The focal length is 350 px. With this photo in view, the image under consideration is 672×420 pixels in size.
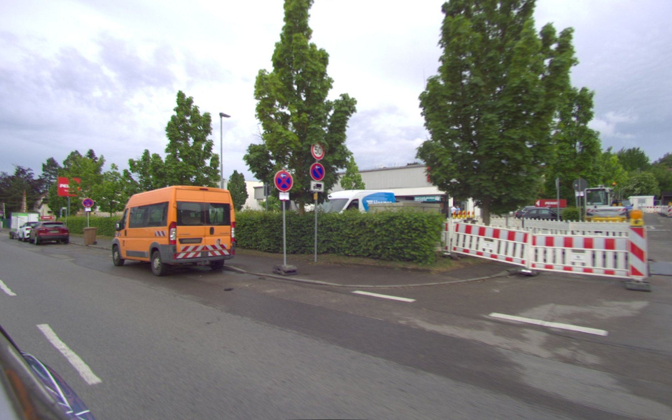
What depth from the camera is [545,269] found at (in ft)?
29.0

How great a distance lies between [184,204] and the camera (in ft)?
31.8

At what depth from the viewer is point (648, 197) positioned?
2530 inches

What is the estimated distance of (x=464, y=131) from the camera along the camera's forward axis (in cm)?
1160

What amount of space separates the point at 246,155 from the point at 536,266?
33.5ft

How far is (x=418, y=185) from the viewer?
159ft

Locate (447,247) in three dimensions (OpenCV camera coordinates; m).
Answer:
(3.49, 1.14, 10.44)

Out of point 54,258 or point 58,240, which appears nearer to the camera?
point 54,258

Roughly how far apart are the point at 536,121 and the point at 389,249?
5540 millimetres

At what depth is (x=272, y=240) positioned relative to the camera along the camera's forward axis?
13990 millimetres

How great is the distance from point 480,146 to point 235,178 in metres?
64.1

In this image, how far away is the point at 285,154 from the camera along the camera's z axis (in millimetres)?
13702

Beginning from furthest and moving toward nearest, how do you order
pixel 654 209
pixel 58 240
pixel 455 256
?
pixel 654 209
pixel 58 240
pixel 455 256

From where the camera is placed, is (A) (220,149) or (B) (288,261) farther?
(A) (220,149)

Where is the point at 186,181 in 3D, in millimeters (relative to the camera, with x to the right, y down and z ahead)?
(-7944, -1485, 19243)

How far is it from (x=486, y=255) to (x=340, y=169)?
5947mm

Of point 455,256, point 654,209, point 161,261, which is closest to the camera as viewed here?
point 161,261

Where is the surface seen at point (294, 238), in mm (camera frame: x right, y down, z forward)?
(-1376, 1094, 13193)

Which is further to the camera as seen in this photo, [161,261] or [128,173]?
[128,173]

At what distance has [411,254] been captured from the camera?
994 cm

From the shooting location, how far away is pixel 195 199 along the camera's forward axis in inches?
392

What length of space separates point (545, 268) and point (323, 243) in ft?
21.8

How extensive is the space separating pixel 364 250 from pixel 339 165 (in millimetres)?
3484
